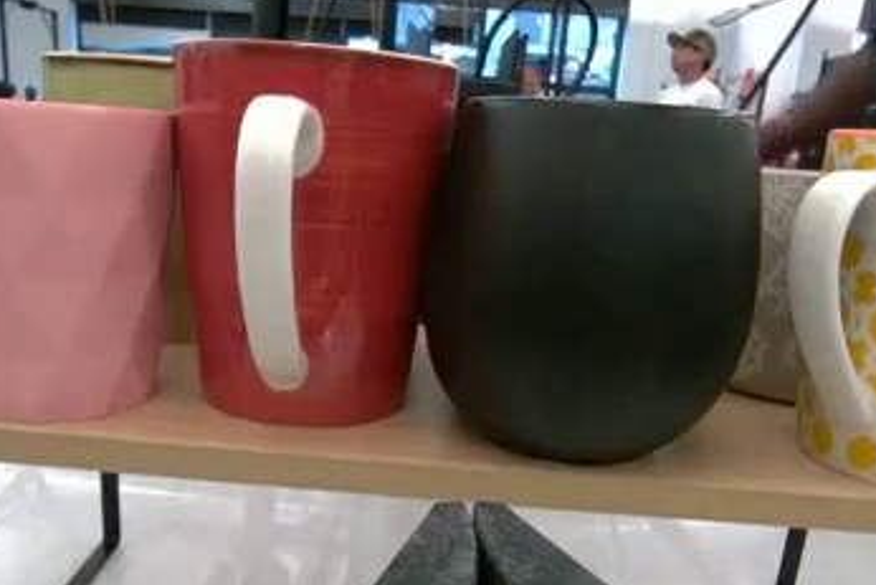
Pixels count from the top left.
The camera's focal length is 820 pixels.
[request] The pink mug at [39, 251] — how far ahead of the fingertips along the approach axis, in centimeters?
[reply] Close to 16.0 centimeters.
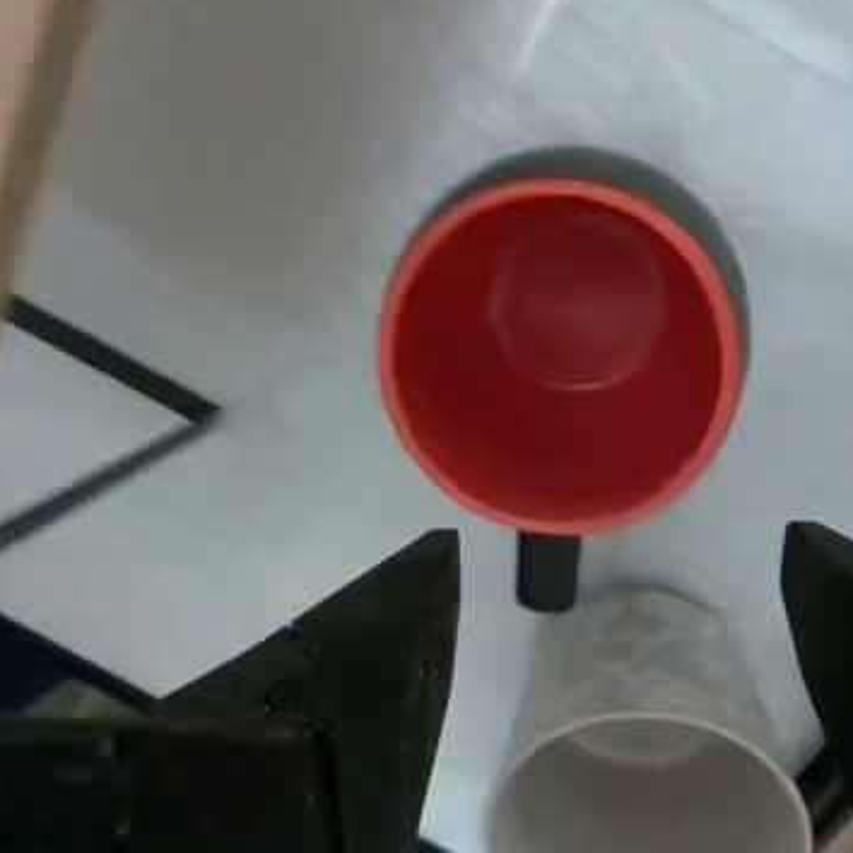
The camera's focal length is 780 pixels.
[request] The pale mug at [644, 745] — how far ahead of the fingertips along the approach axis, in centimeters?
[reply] Close to 14.9 centimeters.
